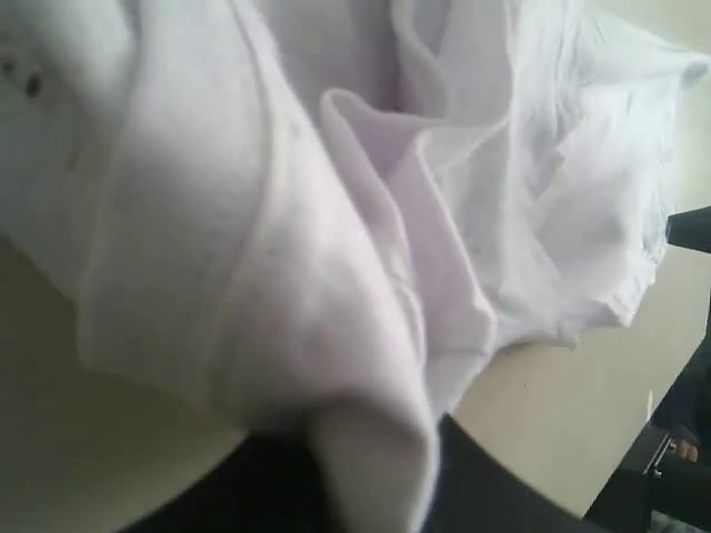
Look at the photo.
> how far is the point at (592, 482) from the point at (186, 499) in real life
Report lengths in cm.
54.6
> Looking at this photo, what's the depth of the point at (566, 390) in cm?
42.8
> Where along the depth axis is the point at (319, 28), counting from the camera in cm?
18.6
> How far does the point at (186, 499) lie from the point of view of this shot in cm?
6.4
> Find which of the point at (476, 412) and the point at (571, 499) lies farther from the camera.
point at (571, 499)
